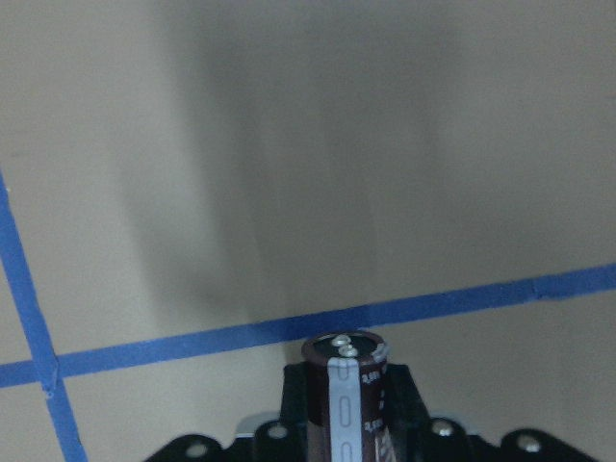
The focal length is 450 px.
I need the actual distance from the point at (542, 69) to the point at (52, 417), not the on-screen one. (Unit: millimeters) Answer in JSON.
Answer:
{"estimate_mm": 245}
Kindly provide the distance between the capacitor at (346, 385) and the point at (181, 171). (Unit: millimeters) Answer in JSON.
Answer:
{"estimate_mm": 101}
Guess how far the capacitor at (346, 385) is from the lens. (Unit: millimeters) Answer in JSON.
Answer:
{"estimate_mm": 143}
Let me know the depth of the point at (542, 69). (Unit: millimeters) Answer in JSON.
Answer:
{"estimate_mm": 163}
How much distance separates the camera from the point at (82, 225) in millimeters? Answer in JSON.
Answer:
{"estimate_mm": 179}
Depth of the point at (354, 260) from the viewer in millimeters? Answer in JSON.
Answer:
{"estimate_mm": 178}
